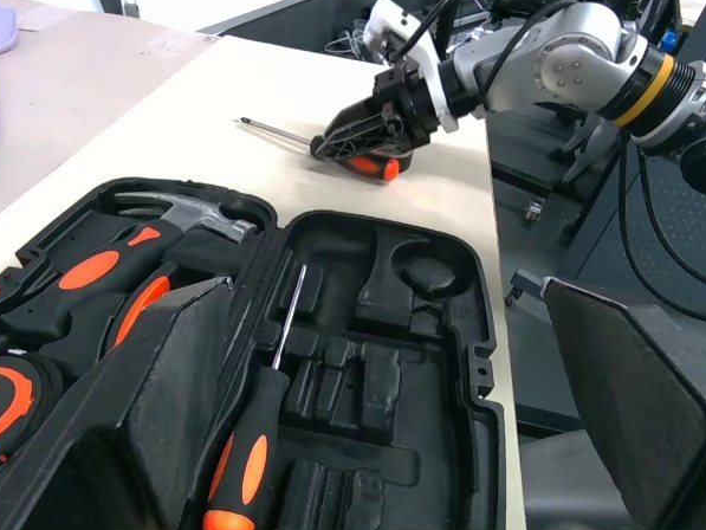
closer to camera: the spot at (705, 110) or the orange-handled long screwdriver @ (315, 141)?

That's the spot at (705, 110).

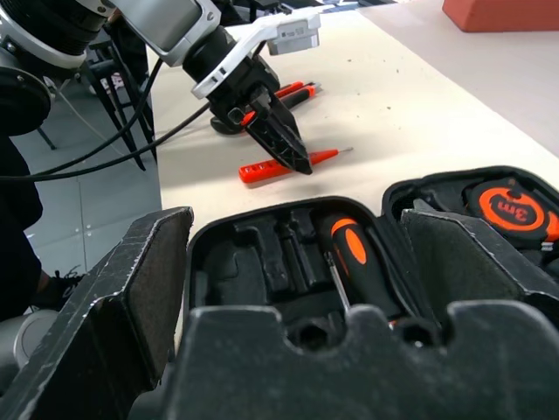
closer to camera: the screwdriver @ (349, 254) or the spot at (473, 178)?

That's the screwdriver @ (349, 254).

